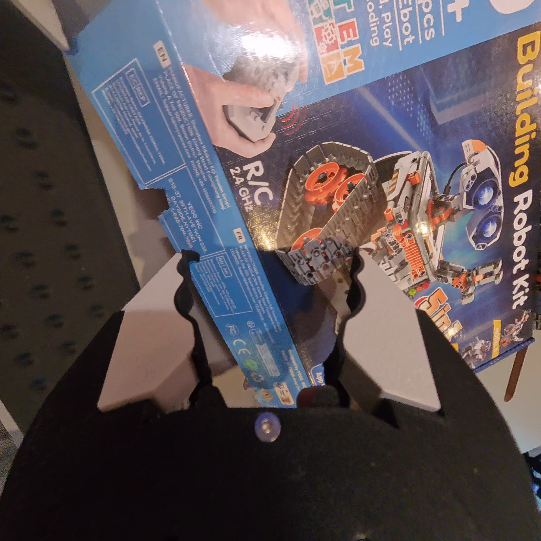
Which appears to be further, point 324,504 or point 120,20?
point 120,20

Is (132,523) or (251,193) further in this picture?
(251,193)

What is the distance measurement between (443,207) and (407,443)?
0.158 m

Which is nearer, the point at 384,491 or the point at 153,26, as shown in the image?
the point at 384,491

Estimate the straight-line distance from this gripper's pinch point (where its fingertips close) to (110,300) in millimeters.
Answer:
119

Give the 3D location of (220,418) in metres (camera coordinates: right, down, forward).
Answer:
(-0.011, 0.033, 0.051)

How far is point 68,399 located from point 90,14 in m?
0.152

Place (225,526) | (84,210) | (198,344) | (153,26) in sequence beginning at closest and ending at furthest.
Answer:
(225,526), (198,344), (153,26), (84,210)

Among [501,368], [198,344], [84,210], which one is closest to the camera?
[198,344]

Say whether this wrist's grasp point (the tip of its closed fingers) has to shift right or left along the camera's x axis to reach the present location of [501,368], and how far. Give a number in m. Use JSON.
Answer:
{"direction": "right", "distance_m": 0.330}

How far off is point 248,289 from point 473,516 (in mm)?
120

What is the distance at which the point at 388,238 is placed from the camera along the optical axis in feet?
0.486

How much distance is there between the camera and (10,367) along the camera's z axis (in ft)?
0.488

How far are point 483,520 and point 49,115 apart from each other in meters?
0.225

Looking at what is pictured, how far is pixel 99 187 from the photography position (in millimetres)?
147

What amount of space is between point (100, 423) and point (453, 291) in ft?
0.719

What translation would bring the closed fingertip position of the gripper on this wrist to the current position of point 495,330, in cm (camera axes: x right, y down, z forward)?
(19.8, 6.8, 4.8)

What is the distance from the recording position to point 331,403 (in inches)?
2.22

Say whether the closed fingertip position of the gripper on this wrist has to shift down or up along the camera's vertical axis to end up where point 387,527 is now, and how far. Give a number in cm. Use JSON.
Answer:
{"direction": "down", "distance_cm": 5.7}

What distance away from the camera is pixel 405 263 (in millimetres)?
157

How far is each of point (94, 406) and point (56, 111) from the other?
0.162m

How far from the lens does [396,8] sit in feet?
0.372

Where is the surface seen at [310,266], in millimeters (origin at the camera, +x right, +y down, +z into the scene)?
(25, -2, 141)

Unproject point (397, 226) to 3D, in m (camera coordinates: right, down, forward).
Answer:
(0.082, -0.029, 0.147)

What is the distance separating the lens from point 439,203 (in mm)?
151

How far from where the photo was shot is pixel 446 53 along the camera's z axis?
0.412ft

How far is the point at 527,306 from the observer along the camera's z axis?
20.4 centimetres
